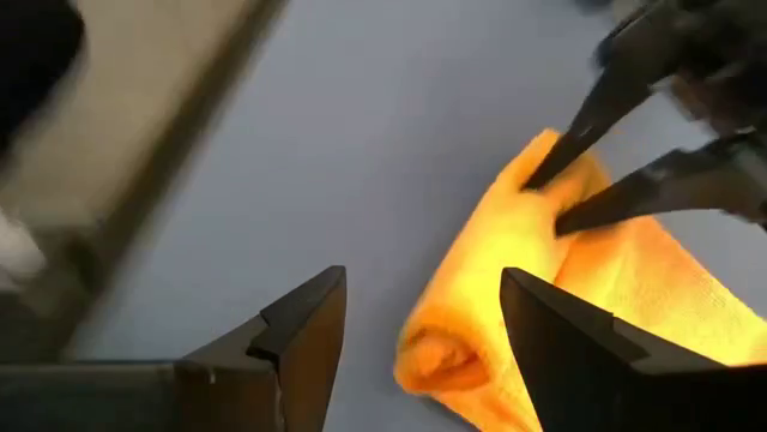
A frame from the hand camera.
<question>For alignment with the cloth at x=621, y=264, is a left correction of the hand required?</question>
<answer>No</answer>
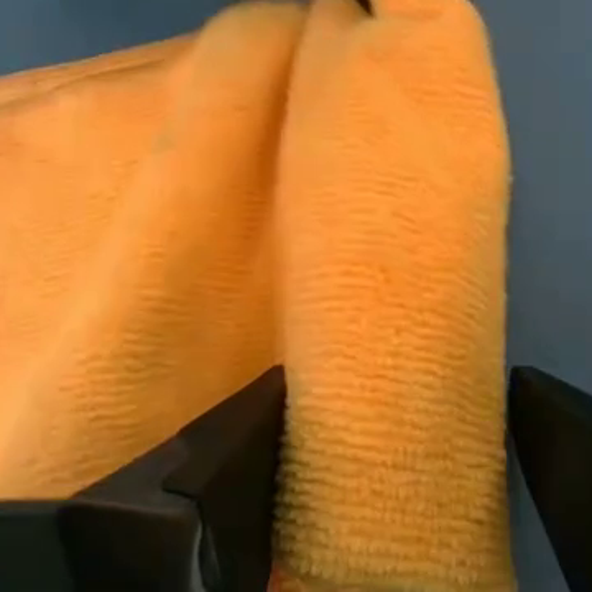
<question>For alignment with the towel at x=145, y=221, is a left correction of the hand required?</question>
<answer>Yes</answer>
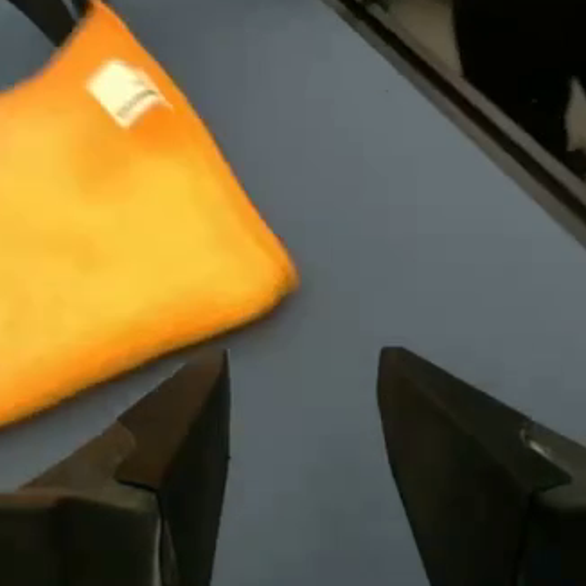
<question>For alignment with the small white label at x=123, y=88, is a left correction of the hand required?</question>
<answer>Yes</answer>
